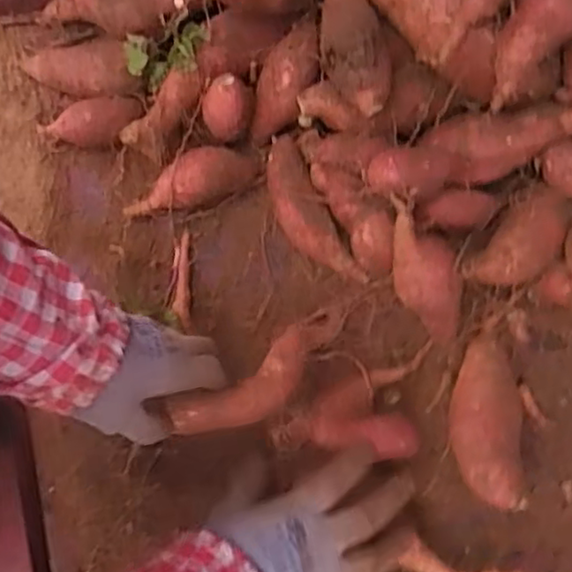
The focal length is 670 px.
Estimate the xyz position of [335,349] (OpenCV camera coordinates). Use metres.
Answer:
(0.042, 0.053, 0.562)

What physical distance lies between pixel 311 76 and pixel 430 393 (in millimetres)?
287

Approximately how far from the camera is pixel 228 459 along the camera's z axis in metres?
0.534

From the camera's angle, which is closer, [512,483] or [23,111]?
[512,483]

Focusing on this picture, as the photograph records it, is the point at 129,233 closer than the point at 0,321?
No

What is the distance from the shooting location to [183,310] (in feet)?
1.866

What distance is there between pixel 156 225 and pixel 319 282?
15.3 centimetres

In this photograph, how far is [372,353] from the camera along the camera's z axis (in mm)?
562

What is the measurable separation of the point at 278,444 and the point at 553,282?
274 mm

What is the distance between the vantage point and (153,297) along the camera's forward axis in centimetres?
57.6

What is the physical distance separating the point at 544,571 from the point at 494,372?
0.163 meters

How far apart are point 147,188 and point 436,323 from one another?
0.275 metres

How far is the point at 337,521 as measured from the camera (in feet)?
1.503

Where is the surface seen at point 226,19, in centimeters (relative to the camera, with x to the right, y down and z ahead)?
(-5.1, -22.9, 57.0)

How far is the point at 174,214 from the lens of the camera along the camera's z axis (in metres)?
0.587

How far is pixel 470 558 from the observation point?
0.560m

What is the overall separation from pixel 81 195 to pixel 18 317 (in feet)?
0.774

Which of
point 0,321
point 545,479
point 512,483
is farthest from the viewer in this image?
point 545,479

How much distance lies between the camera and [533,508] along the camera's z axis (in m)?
0.559

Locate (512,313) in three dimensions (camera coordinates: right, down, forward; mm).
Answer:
(195, 24, 576)

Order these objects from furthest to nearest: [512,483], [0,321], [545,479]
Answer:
1. [545,479]
2. [512,483]
3. [0,321]

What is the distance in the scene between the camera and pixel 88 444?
0.553 m

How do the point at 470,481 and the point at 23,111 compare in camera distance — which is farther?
the point at 23,111
